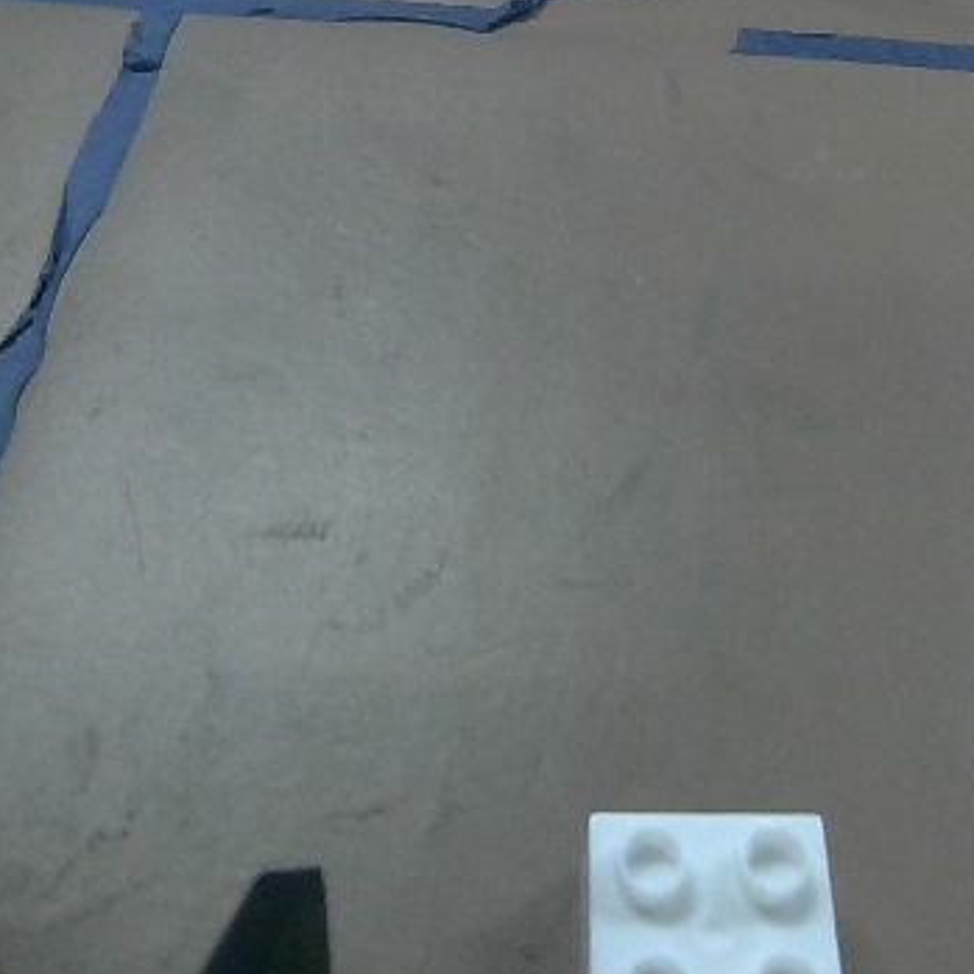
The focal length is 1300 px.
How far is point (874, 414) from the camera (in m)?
0.246
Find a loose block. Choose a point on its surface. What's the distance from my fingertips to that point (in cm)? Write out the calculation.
Where the fingertips would meet: at (716, 900), depth ≈ 16.0 cm
Loose block: at (721, 939), depth ≈ 16.4 cm
Ahead = object depth - fingertip depth = 16.4 - 16.0 = 0.4 cm
Right of the fingertips ≈ 0.1 cm
Down from the fingertips ≈ 0.6 cm
Distance = sqrt(ahead^2 + right^2 + down^2) = sqrt(0.4^2 + 0.1^2 + 0.6^2) = 0.7 cm
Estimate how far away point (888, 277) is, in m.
0.267
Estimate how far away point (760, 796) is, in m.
0.198
